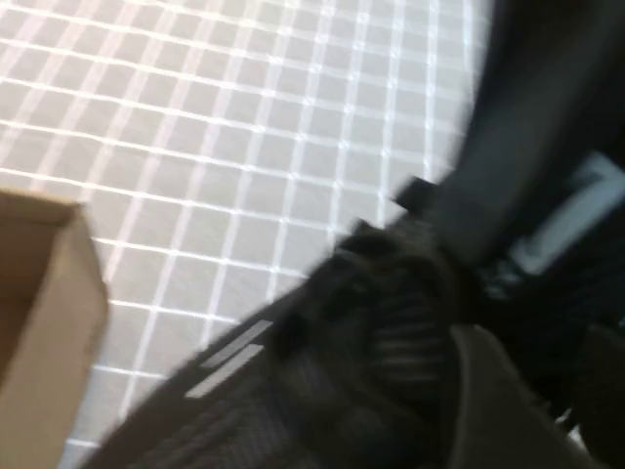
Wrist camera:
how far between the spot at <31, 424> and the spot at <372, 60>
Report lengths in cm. 45.1 centimeters
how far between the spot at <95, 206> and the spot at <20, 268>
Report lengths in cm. 10.9 centimeters
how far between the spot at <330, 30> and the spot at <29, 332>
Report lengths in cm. 45.3 centimeters
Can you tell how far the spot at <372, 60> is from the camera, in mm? 594 millimeters
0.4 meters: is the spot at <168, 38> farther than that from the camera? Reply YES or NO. YES
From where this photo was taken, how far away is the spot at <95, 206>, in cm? 46.3 centimeters
